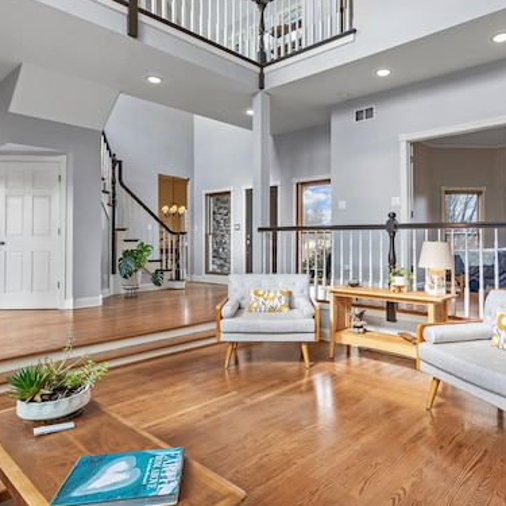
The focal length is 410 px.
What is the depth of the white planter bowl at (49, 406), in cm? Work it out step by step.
Edges: (15, 412), (91, 396)
Physical size ≈ 31.9 cm
Apparent size = sqrt((91 - 15)^2 + (412 - 396)^2) = 78 px
Depth = focal length * physical size / apparent size = 410 * 31.9 / 78 = 167.7 cm
